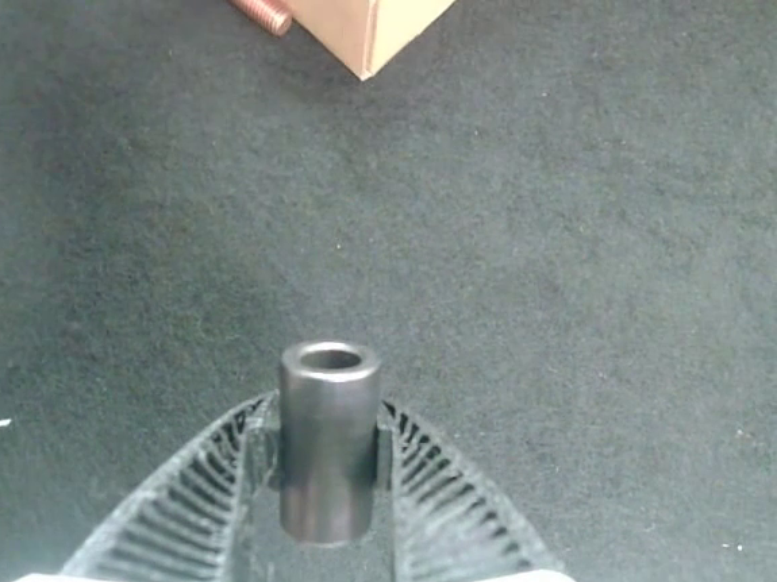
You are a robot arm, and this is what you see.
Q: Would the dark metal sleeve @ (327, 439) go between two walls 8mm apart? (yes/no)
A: No.
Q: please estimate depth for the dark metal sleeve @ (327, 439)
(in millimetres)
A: 115mm.
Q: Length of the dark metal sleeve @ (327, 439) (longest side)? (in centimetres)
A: 4.0cm.
